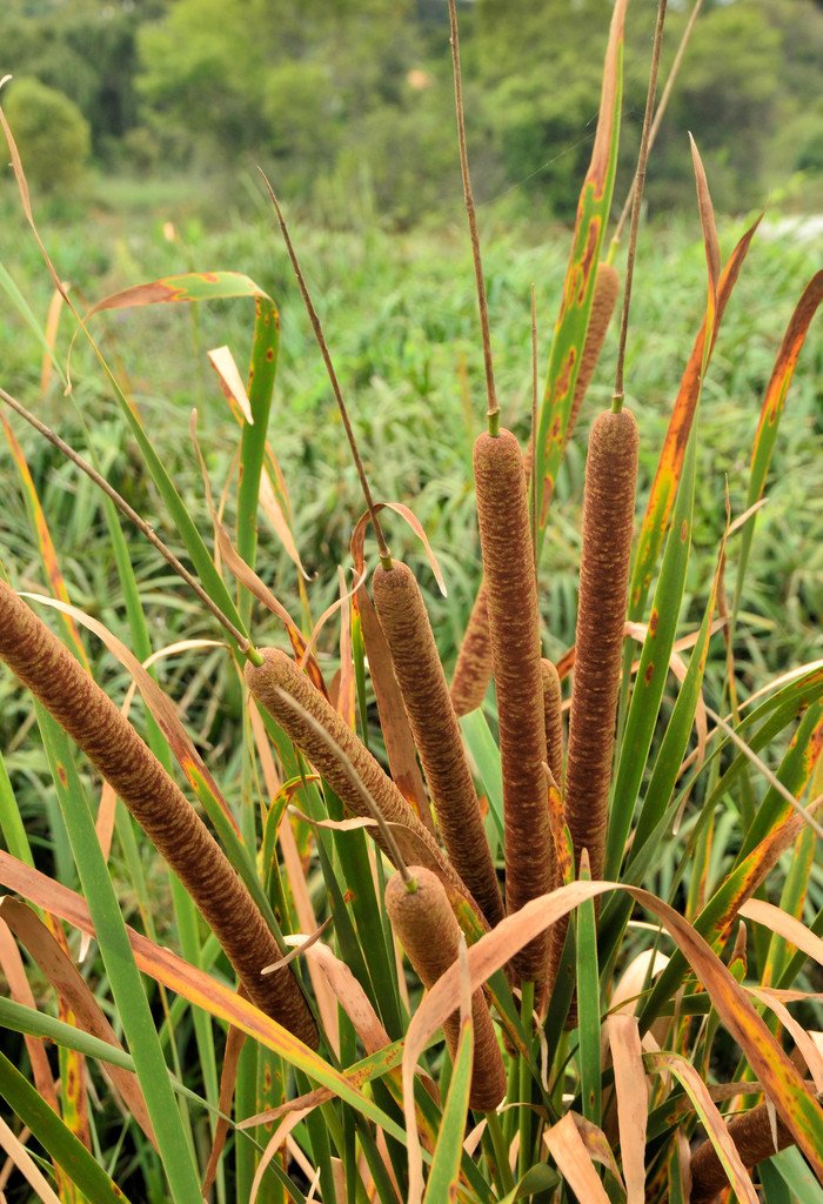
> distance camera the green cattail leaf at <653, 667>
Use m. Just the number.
0.601
